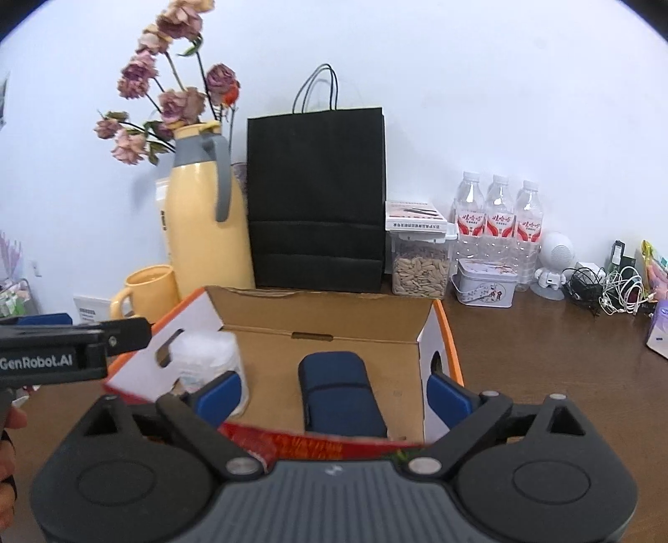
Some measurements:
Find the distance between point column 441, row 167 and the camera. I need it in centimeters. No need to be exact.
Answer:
Approximately 55 centimeters
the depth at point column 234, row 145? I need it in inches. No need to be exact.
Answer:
Approximately 24 inches
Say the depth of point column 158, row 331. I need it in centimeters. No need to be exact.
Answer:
Approximately 33 centimeters
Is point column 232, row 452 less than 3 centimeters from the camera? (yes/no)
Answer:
No
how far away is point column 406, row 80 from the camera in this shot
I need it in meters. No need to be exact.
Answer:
Approximately 0.48 meters
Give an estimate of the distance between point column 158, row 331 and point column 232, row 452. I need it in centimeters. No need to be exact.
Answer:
Approximately 33 centimeters
